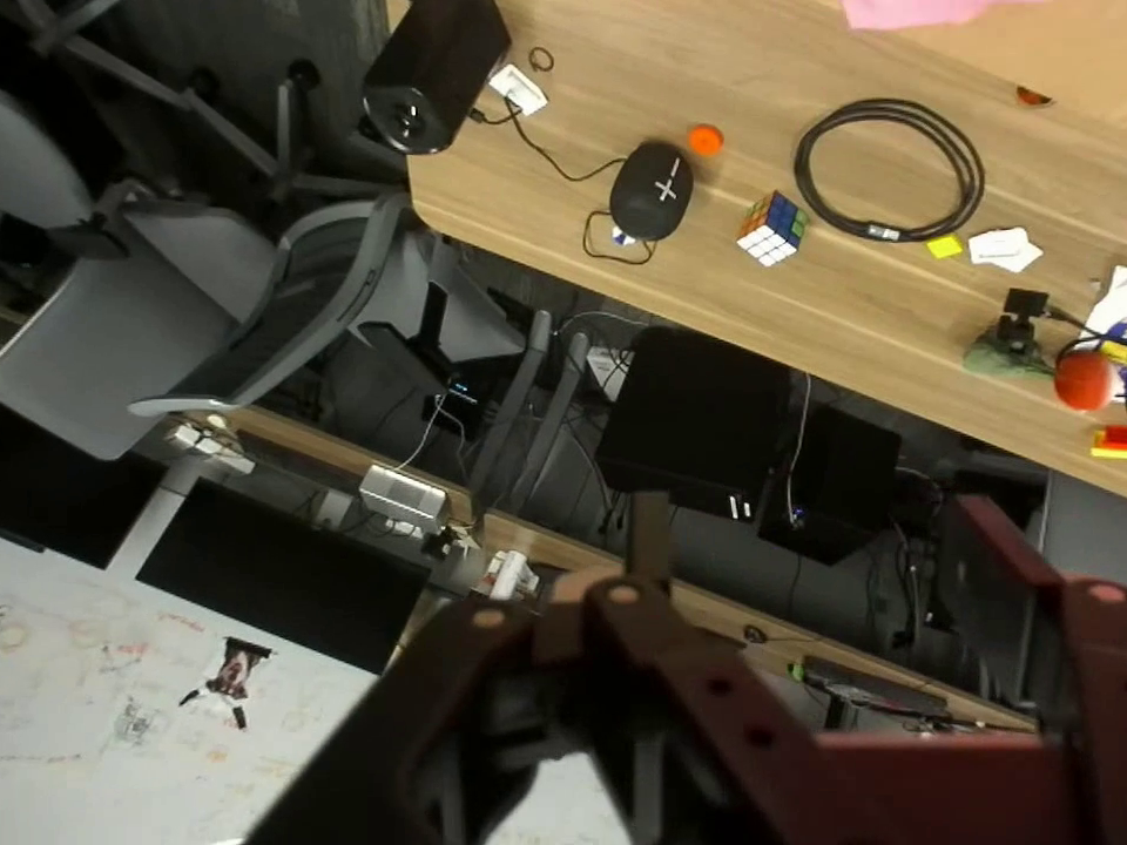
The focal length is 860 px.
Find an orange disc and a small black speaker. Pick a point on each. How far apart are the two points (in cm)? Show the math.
Orange disc: pixel (707, 139), depth ≈ 103.6 cm
Small black speaker: pixel (652, 193), depth ≈ 103.5 cm
Difference in the image plane ≈ 9.3 cm
Depth difference = 103.6 - 103.5 = 0.1 cm
Total distance = √(difference in the image plane² + depth difference²) = √(9.3² + 0.1²) = 9.3 cm
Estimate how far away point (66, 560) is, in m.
2.891
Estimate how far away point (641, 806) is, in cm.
10.6
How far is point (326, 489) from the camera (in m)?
2.946
